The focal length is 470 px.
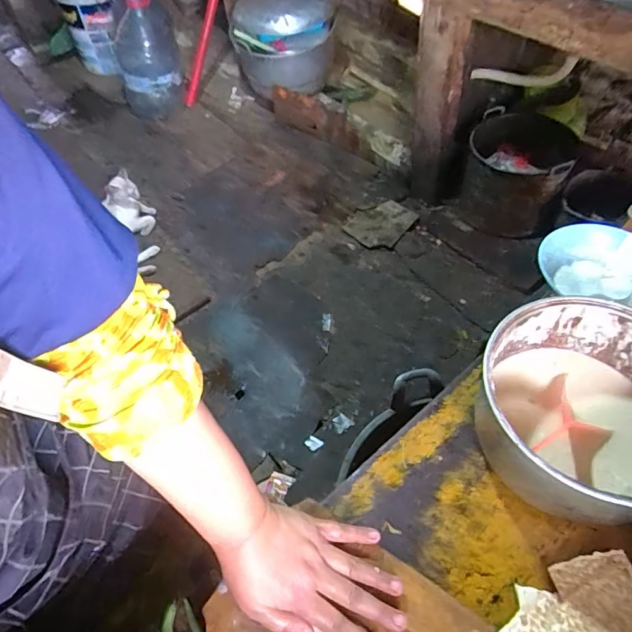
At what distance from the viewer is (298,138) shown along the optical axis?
6.286ft

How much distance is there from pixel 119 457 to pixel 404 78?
7.028 ft

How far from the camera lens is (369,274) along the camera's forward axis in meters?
1.520

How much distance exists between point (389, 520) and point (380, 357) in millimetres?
879

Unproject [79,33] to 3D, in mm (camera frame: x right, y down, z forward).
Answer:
(-1063, -1271, 2106)

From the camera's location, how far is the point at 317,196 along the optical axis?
1711 mm

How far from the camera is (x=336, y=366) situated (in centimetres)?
130.0

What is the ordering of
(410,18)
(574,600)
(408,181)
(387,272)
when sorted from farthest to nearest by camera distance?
(410,18), (408,181), (387,272), (574,600)

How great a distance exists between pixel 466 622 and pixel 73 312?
0.388 meters

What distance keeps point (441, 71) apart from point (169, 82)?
3.769 feet

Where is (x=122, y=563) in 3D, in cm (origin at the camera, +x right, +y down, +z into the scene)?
(-23.9, 30.7, 58.4)

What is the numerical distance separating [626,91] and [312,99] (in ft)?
3.475

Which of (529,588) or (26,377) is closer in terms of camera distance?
(26,377)

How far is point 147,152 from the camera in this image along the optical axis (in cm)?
200.2

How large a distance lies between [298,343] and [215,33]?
1810 millimetres

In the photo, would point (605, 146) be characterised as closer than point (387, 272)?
No

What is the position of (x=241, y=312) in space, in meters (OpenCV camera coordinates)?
(-0.220, -0.012, 1.392)

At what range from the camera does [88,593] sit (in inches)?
20.95

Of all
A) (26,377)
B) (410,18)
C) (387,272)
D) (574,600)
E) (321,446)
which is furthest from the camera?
(410,18)

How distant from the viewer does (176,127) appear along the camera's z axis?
6.562 feet

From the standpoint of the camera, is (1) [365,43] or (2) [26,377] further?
(1) [365,43]

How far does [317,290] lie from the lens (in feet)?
4.816

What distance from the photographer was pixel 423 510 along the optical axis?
460mm
